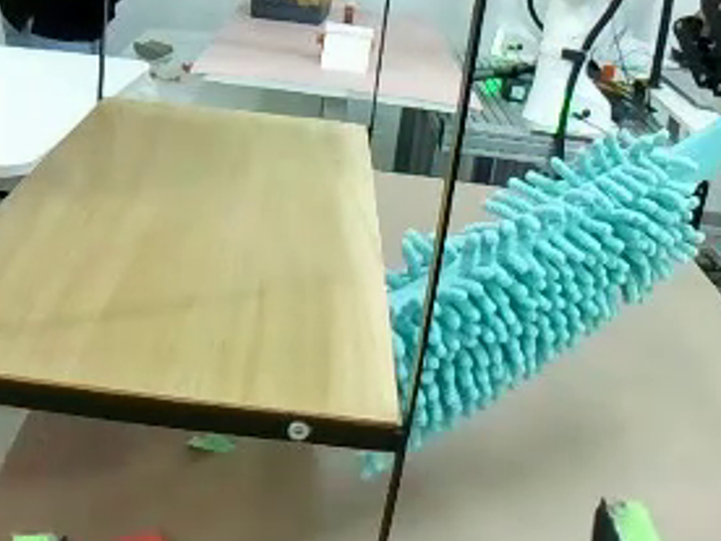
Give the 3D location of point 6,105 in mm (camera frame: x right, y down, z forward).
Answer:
(-459, -218, 1158)

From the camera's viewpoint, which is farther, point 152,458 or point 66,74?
point 66,74

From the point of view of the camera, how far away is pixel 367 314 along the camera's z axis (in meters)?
0.402

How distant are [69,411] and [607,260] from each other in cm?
31.1

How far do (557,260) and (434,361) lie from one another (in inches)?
3.39

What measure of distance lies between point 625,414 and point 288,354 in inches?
15.46

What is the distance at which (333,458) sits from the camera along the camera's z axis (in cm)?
58.2

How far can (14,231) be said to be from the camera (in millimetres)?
430

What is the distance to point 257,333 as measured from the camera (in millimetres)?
375

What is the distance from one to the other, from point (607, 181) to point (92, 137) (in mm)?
316

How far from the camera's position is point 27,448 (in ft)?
1.770

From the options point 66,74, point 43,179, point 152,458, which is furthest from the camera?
point 66,74

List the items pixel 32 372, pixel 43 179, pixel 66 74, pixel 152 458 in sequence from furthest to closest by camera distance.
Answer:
1. pixel 66 74
2. pixel 152 458
3. pixel 43 179
4. pixel 32 372

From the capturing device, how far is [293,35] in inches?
89.72

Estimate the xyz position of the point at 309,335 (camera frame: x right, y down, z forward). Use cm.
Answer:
(-2.0, 2.6, 37.9)

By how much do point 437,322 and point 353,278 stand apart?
0.219ft

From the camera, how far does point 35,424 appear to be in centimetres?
56.2

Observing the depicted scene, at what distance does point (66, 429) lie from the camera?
1.852ft

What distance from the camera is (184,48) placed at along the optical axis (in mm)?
2551

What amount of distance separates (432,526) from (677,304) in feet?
1.499

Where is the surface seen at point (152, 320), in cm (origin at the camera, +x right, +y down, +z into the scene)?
(-8.3, 2.0, 37.2)

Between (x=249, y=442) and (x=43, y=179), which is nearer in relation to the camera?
(x=43, y=179)
